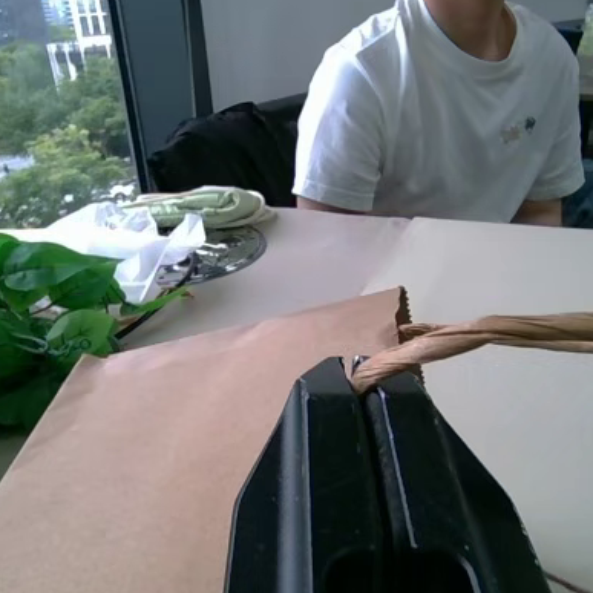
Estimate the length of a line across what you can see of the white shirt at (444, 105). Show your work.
Real size ≈ 41.0 cm
Edge pixels: (308, 93), (578, 117)
Apparent size = √((578 - 308)² + (117 - 93)²) = 271 px
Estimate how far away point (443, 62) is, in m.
0.82
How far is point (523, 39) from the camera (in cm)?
84.5
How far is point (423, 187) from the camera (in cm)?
88.0
